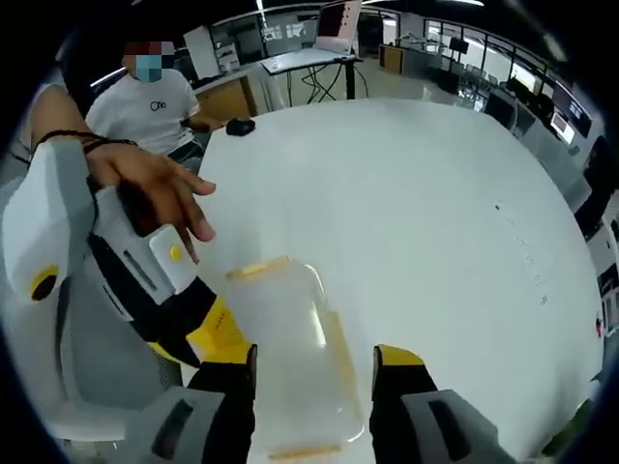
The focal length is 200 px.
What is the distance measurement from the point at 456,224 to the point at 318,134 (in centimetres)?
33.7

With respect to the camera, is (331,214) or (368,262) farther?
(331,214)

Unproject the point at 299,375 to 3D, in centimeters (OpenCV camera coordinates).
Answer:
(-1.2, 14.3, 19.5)

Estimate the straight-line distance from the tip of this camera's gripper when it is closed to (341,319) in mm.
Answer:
102

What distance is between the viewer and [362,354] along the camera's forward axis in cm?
20.0

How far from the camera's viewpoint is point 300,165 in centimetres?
35.7

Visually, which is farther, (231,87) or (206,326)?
(231,87)

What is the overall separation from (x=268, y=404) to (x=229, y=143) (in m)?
0.539

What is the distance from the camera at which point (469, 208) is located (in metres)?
0.276

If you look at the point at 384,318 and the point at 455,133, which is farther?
the point at 455,133

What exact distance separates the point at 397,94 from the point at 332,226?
11.665 feet

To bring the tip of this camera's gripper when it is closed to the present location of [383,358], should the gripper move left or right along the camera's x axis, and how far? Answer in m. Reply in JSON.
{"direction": "right", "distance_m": 0.026}

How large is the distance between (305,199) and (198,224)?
0.218 m

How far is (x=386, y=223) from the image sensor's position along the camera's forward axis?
27.7 cm

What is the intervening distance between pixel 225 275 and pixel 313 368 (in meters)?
0.168

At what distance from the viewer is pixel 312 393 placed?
0.183m

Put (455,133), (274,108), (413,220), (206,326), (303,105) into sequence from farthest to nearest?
(274,108), (303,105), (455,133), (413,220), (206,326)

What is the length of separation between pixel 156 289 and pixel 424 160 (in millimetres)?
449

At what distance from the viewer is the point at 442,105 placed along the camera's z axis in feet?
1.654

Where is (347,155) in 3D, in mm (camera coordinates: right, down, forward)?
(72, -178, 361)

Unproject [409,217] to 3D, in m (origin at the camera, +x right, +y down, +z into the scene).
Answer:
(0.149, -0.044, 0.279)

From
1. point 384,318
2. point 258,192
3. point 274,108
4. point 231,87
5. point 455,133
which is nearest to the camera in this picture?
point 384,318

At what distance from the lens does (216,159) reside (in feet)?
1.354

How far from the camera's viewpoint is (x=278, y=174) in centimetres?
35.1

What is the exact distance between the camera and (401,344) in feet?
0.651

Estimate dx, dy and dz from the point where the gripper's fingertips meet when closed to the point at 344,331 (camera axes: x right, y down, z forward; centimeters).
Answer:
(2.7, 4.0, 8.8)

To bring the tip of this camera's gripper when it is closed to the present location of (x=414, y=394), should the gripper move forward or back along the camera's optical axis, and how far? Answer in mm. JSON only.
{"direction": "back", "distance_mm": 71}
